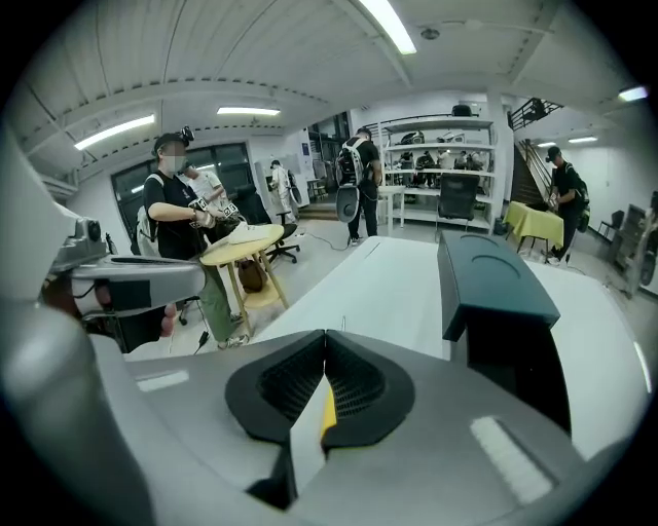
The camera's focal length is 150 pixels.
The estimated depth of the spot at (x=318, y=183) from the camera is 529 centimeters.
The distance from the camera to the spot at (x=467, y=284) is 15 centimeters.
The distance from the spot at (x=316, y=205) to the spot at (x=467, y=284) is 480 centimeters.
Looking through the camera, the spot at (x=405, y=285) is about 28 centimeters away.
